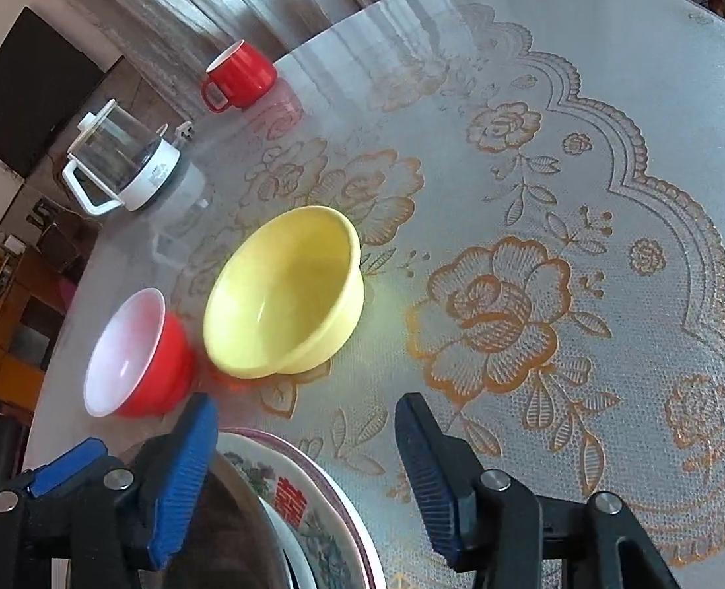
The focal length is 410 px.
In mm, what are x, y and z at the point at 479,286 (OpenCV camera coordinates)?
(60, -4, 202)

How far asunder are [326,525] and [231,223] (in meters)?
0.305

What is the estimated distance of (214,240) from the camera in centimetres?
37.3

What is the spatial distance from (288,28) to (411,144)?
1.471 m

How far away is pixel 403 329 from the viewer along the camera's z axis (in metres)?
0.212

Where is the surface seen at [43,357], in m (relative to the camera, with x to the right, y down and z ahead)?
(-2.194, 0.453, 2.166)

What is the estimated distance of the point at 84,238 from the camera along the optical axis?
206.5cm

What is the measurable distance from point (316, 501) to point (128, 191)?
568mm

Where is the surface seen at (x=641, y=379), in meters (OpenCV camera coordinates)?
(0.117, 0.034, 0.137)

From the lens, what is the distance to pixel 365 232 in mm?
266

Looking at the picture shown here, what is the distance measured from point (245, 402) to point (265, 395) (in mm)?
16

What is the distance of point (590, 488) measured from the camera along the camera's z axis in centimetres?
12.7

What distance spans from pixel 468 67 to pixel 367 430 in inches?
11.81

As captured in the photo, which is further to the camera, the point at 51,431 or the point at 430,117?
the point at 51,431

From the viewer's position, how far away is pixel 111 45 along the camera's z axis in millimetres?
1312

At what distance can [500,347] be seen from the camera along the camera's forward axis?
180mm

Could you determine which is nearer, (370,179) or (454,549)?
(454,549)

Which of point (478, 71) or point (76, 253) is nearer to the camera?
point (478, 71)

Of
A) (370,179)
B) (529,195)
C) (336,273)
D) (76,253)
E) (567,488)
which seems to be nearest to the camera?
(567,488)

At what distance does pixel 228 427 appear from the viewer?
237mm

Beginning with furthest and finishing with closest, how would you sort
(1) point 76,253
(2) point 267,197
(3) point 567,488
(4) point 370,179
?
(1) point 76,253 > (2) point 267,197 > (4) point 370,179 > (3) point 567,488

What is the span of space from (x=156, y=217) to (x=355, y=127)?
32.5 cm

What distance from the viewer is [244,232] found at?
348 millimetres
